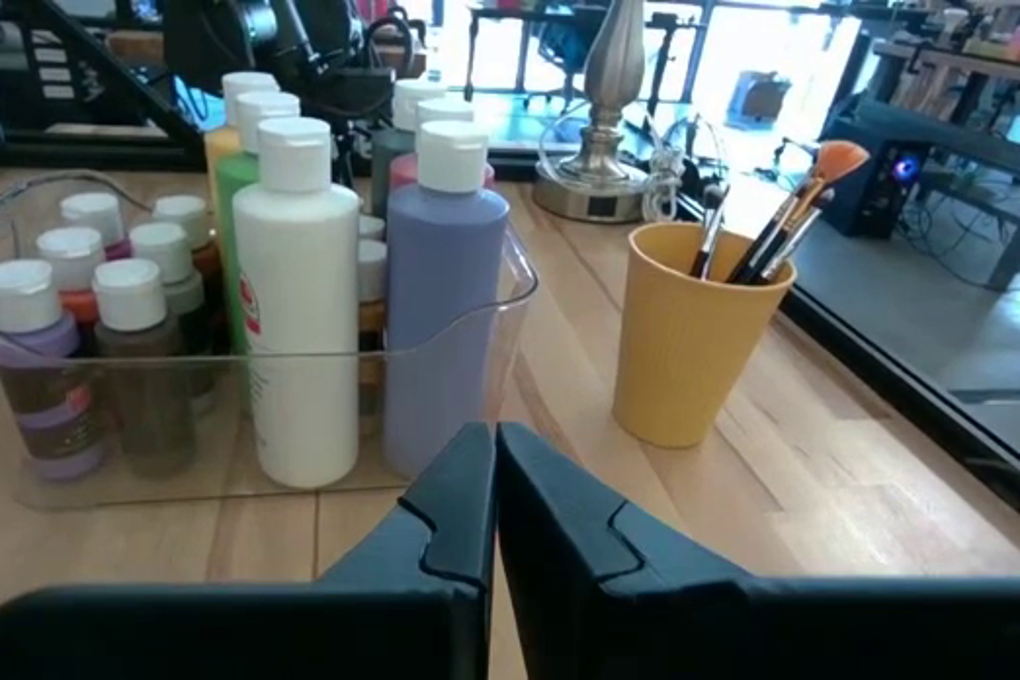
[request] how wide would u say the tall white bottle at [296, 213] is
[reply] 4.5 centimetres.
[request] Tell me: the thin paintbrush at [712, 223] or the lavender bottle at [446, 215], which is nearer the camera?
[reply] The lavender bottle.
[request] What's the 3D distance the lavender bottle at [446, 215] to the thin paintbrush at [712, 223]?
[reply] 17.5 centimetres.
